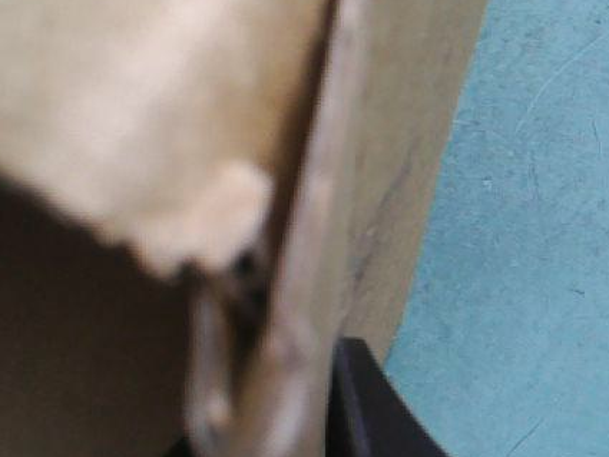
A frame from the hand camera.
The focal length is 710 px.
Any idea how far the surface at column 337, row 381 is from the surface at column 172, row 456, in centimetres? ~2.8 centimetres
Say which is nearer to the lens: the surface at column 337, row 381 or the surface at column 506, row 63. The surface at column 337, row 381
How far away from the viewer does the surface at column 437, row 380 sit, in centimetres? ~22.9 centimetres
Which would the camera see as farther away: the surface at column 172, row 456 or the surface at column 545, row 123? The surface at column 545, row 123
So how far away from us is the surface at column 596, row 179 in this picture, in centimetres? ~26.1 centimetres
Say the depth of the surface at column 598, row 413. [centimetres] ~22.4 centimetres
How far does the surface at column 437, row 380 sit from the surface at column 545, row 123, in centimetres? ~11.0 centimetres
